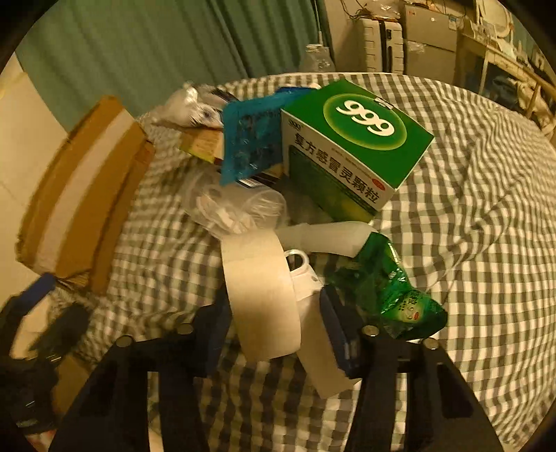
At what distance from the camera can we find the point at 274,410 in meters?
0.117

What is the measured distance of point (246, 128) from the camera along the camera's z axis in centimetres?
14.3

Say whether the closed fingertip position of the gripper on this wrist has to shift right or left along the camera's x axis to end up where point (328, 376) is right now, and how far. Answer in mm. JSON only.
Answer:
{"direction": "right", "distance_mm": 28}

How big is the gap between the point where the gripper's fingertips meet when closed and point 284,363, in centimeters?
6.0

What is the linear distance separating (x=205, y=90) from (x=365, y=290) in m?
0.215

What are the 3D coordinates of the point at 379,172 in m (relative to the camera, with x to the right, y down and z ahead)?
(0.056, -0.033, 0.105)

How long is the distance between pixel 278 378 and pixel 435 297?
5.32 inches

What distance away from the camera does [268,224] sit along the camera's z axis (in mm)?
188

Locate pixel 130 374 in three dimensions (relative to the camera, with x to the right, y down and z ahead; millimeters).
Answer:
(-50, 48, 48)

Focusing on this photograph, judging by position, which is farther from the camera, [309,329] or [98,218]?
[98,218]

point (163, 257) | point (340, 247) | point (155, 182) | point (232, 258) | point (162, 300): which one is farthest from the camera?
point (155, 182)

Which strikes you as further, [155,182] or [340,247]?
[155,182]

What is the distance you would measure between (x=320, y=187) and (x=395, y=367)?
0.439 feet

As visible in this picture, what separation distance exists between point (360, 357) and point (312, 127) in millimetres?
123

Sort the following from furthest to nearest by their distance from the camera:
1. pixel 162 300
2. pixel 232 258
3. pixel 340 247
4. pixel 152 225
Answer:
pixel 152 225
pixel 162 300
pixel 340 247
pixel 232 258

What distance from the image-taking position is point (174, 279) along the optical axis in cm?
19.0

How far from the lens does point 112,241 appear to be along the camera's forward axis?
0.753ft

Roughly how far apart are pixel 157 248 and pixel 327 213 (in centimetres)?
18.8

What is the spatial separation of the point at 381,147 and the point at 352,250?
0.070 m

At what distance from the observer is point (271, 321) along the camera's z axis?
99 mm

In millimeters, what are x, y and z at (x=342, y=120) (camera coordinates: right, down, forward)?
(41, -72, 120)

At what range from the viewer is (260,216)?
0.185 m

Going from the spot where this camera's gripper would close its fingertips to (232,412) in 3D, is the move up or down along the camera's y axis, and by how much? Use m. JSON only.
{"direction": "down", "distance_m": 0.109}

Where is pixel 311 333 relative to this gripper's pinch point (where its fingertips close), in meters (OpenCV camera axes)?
(0.018, 0.019, -0.022)

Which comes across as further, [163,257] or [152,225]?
[152,225]

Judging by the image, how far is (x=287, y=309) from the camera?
0.100 m

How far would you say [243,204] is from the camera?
18.5 cm
